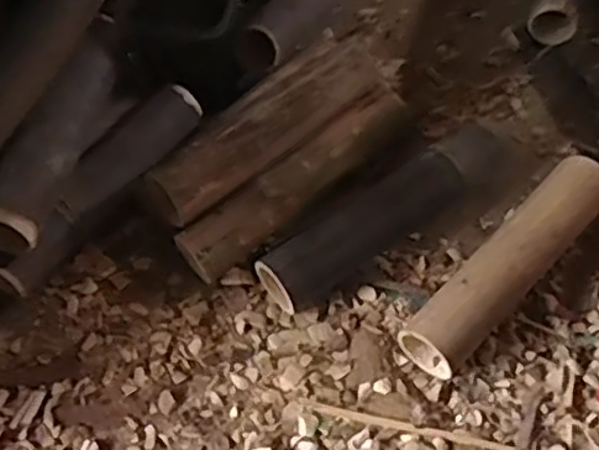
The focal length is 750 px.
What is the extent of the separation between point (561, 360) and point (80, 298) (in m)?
0.436

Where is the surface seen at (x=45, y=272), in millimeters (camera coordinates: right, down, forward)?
(-229, 43, 671)

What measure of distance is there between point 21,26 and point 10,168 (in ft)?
0.498

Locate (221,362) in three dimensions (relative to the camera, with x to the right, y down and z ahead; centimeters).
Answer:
(-6.9, 12.1, 65.7)

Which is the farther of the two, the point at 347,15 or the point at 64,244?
the point at 347,15

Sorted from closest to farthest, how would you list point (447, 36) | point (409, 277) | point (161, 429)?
point (161, 429)
point (409, 277)
point (447, 36)

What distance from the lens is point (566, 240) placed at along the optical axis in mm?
667

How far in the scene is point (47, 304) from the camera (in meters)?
0.691

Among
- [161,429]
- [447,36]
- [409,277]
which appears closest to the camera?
[161,429]

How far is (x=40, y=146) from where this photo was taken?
643 millimetres

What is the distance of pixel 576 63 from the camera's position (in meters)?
0.828

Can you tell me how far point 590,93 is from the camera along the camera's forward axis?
817mm

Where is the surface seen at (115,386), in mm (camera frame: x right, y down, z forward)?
(-158, 138, 640)

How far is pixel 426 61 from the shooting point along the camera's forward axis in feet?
2.758

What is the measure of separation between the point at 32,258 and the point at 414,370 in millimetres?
349

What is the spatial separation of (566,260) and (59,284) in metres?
0.484

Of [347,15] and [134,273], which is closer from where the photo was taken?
[134,273]

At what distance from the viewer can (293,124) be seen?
712mm

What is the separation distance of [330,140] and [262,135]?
0.229 feet

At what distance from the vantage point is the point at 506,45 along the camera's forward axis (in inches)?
33.58

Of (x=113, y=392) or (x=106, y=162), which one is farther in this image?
(x=106, y=162)

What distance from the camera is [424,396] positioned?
0.634 metres

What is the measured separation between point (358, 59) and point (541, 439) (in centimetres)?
38.8
